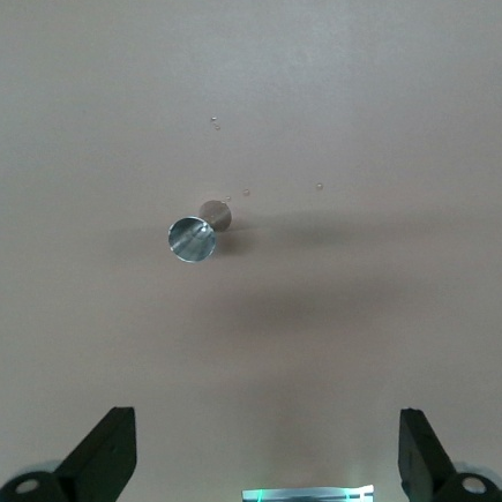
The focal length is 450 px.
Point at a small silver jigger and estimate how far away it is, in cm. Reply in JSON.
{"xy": [193, 239], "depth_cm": 45.6}
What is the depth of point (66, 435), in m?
0.66
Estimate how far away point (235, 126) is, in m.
0.53
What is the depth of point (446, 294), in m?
0.58
